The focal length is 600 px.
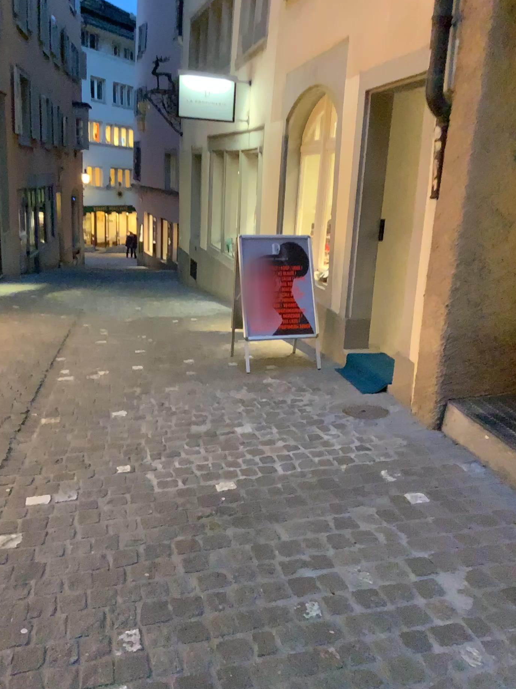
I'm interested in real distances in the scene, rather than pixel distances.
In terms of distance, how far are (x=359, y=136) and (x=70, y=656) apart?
13.1ft

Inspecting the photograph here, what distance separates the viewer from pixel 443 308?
10.8ft

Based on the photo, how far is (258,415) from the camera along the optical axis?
3.74 meters

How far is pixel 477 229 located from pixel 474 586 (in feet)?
6.31

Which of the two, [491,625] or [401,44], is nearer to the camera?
[491,625]

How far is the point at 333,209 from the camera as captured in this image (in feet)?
16.1

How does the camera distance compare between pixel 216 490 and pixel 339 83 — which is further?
pixel 339 83

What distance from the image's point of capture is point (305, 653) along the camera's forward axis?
178cm

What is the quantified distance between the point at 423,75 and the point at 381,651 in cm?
313

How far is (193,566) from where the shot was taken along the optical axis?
2.19 metres

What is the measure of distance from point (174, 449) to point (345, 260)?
2305 millimetres

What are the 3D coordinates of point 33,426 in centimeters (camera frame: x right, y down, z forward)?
(-133, 49, 355)

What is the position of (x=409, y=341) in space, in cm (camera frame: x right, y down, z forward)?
(97, -2, 381)

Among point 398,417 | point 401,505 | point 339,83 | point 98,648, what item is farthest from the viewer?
point 339,83

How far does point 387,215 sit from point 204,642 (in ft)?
12.8

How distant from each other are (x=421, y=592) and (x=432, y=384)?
1.55 meters

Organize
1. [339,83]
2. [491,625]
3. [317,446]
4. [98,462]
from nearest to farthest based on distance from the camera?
1. [491,625]
2. [98,462]
3. [317,446]
4. [339,83]

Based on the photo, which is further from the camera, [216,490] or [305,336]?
[305,336]

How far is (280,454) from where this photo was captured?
3.16 metres

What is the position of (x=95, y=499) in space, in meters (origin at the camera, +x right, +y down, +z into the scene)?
(-0.72, 0.69, 2.66)

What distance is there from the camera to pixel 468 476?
2.92m

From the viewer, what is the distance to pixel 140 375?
15.1 feet

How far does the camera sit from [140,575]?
2.13m
